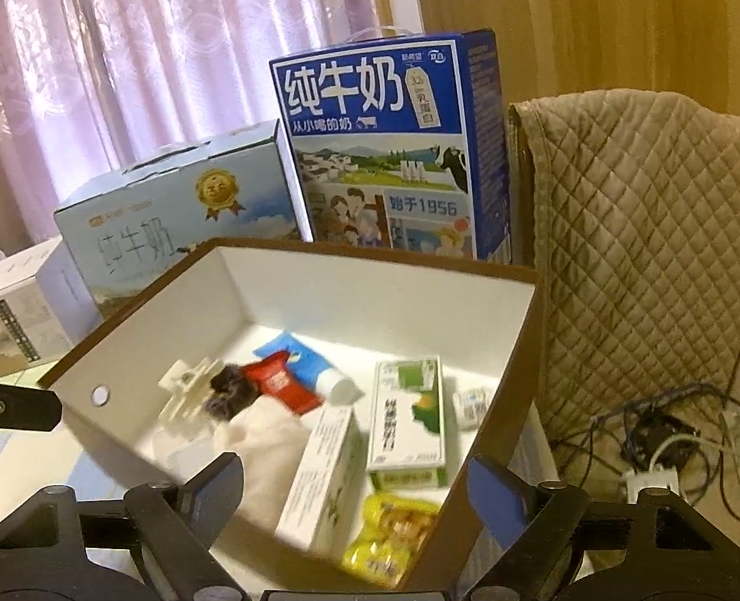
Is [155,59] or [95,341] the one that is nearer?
[95,341]

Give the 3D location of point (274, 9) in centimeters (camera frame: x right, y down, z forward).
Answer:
(-25.9, -83.6, 114.5)

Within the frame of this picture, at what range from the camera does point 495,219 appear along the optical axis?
0.479 meters

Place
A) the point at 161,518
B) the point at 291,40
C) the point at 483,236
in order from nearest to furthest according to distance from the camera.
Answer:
the point at 161,518
the point at 483,236
the point at 291,40

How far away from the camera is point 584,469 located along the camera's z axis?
66.2 cm

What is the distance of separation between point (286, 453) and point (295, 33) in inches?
48.84

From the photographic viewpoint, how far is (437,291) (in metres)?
0.386

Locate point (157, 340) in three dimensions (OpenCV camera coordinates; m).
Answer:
(-0.211, 0.037, 0.436)

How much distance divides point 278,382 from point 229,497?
0.306 metres

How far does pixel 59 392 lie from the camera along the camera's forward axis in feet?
1.117

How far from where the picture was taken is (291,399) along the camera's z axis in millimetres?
403

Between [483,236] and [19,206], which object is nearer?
[483,236]

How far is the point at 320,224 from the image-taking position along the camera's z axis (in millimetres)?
569

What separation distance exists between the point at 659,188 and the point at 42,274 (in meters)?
0.808

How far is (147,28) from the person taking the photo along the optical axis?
1141 mm

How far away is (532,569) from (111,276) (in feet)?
1.847

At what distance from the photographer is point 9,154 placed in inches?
50.92
